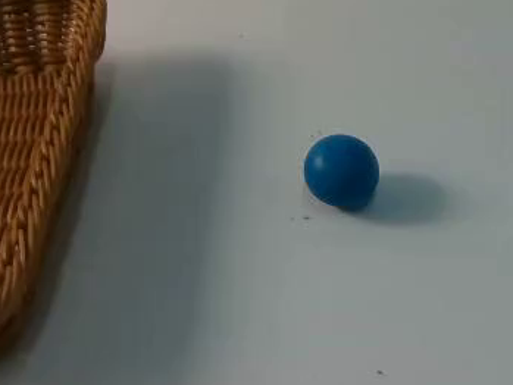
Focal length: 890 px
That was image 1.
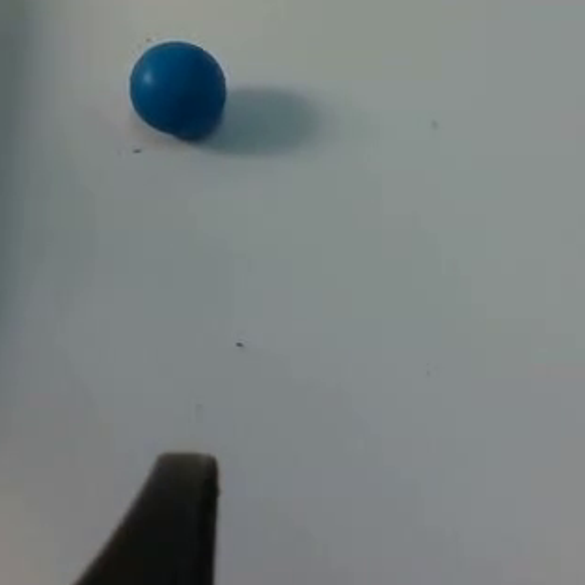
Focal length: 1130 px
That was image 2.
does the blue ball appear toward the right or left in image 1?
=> Right
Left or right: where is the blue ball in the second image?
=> Left
